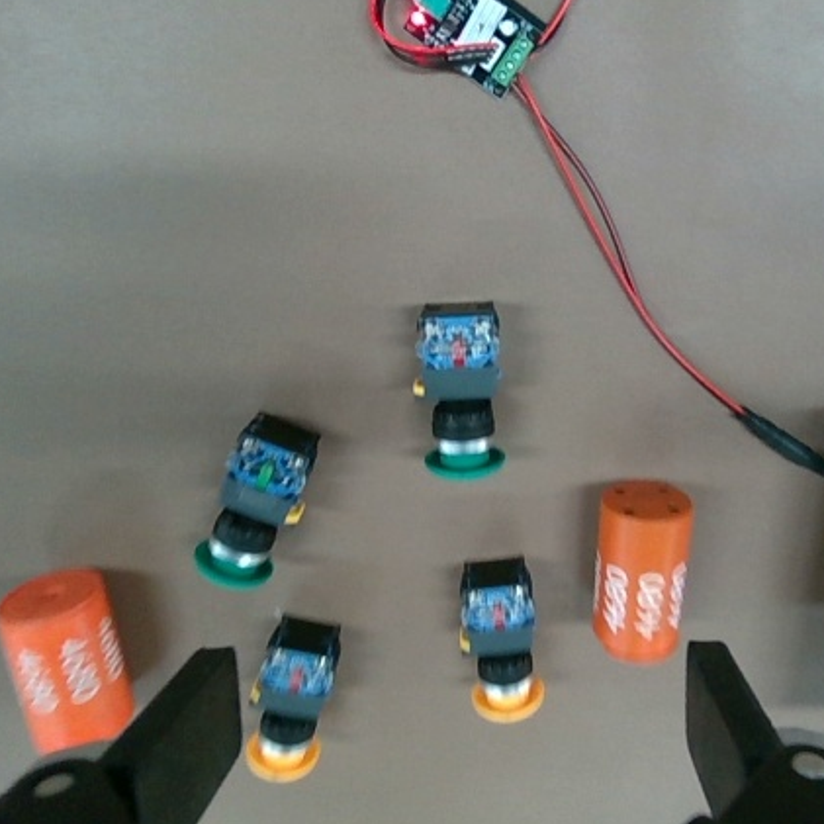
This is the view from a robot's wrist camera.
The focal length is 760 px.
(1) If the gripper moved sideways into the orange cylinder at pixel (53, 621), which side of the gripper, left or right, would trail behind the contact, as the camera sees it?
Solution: right
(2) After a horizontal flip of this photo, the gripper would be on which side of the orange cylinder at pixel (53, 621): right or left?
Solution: left
